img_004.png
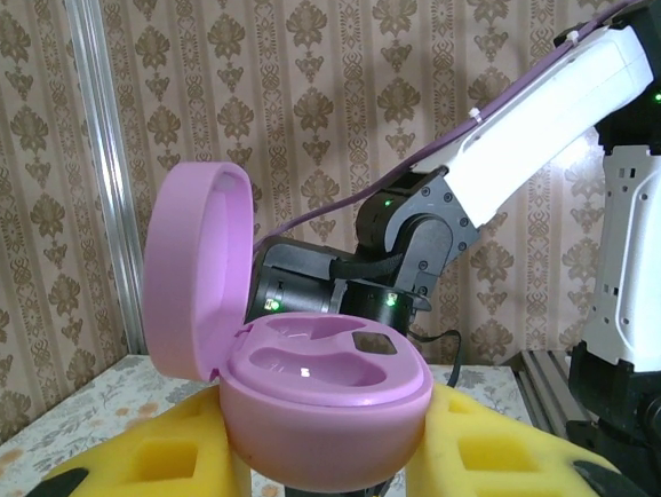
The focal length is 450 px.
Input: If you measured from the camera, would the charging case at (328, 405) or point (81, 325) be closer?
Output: The charging case at (328, 405)
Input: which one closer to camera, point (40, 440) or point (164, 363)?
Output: Point (164, 363)
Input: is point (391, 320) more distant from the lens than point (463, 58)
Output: No
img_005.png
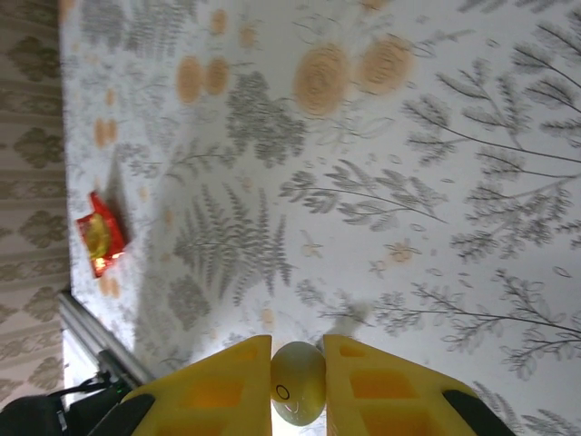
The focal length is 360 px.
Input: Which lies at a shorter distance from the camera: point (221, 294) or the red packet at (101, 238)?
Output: Point (221, 294)
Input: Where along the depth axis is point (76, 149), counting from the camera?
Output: 20.6 inches
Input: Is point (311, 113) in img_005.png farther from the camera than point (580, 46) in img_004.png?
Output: No
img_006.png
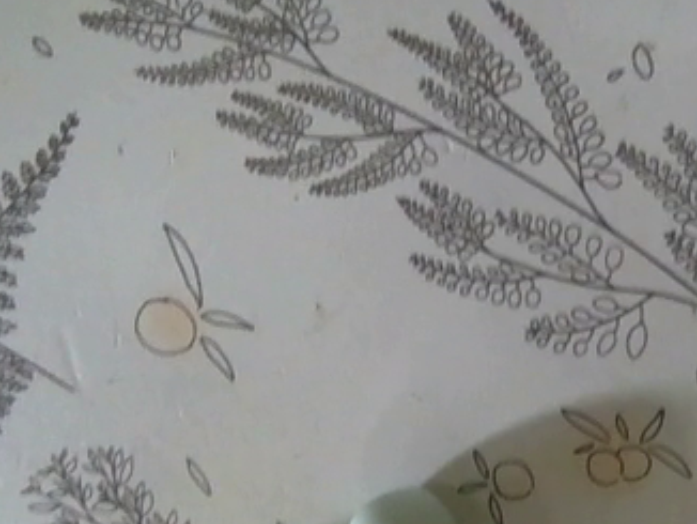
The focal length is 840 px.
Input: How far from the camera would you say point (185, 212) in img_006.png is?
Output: 4.7 inches
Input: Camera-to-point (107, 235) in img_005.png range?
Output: 17.0 inches
